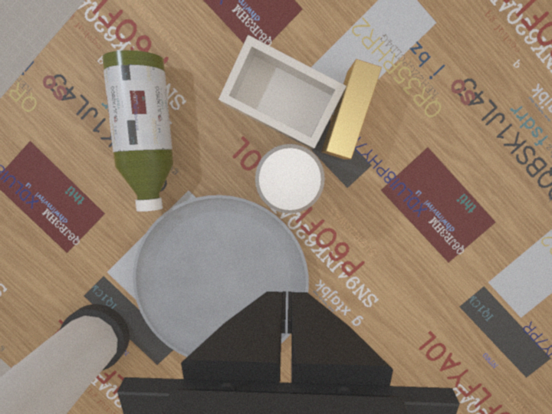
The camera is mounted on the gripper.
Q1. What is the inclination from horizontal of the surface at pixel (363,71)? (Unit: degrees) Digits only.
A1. 0

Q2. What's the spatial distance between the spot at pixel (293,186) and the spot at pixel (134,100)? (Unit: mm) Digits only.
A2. 201

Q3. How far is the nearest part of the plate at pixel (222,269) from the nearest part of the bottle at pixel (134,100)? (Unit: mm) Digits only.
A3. 8

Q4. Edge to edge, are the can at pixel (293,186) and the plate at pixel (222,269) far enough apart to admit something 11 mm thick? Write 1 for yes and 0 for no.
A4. 1

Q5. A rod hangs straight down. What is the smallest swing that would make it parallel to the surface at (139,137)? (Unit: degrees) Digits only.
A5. 72

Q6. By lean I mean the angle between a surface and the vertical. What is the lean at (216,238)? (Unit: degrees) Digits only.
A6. 90

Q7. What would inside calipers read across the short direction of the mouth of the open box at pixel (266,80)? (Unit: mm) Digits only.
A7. 59

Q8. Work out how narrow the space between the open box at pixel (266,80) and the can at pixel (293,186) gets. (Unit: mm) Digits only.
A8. 7

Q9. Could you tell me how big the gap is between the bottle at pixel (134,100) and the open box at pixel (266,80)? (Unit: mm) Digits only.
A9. 64

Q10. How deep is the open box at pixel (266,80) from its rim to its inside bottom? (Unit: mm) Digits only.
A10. 38

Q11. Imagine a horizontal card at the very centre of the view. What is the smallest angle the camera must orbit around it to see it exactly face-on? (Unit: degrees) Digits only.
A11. 8

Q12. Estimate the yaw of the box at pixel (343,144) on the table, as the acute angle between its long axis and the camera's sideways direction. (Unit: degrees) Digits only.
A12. 73

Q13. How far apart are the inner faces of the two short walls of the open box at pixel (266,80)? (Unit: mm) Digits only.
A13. 104

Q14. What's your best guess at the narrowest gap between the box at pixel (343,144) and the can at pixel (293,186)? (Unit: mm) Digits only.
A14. 16

